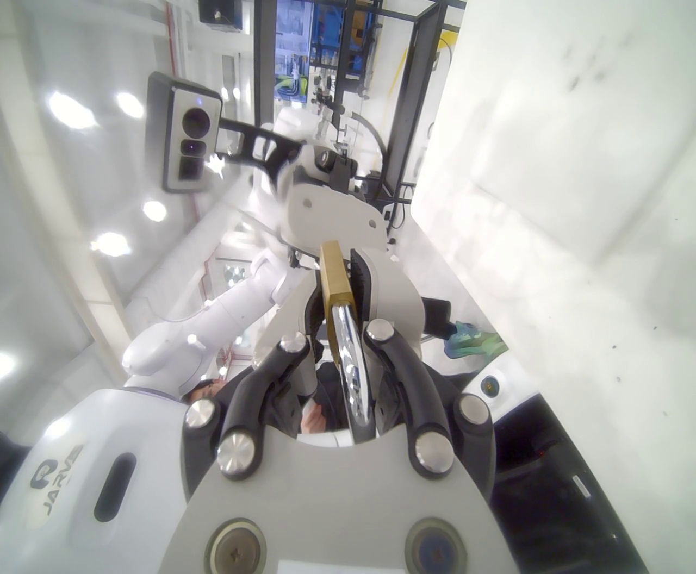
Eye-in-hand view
1. distance from camera to the spot at [75, 506]?
22.8 centimeters
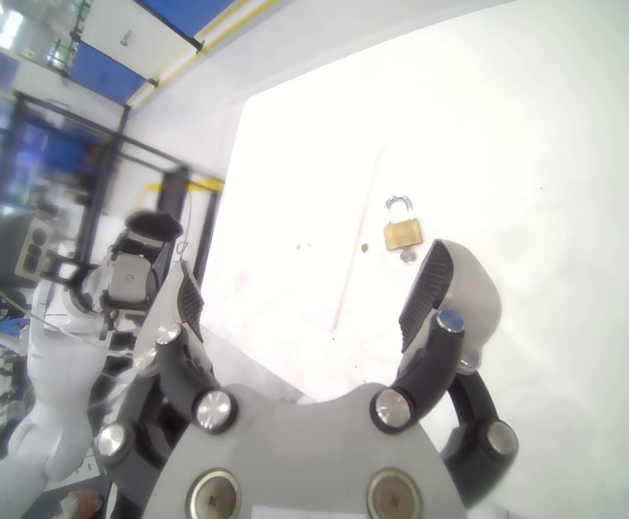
2. distance from camera to the spot at [362, 474]?
4.8 centimeters
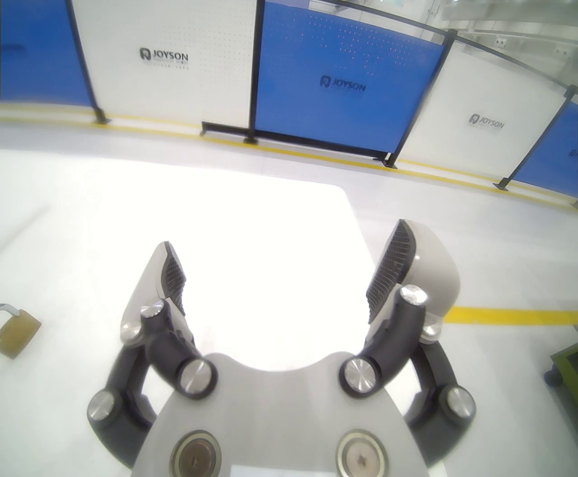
3. distance from camera to the spot at [345, 259]?
37.8 centimeters
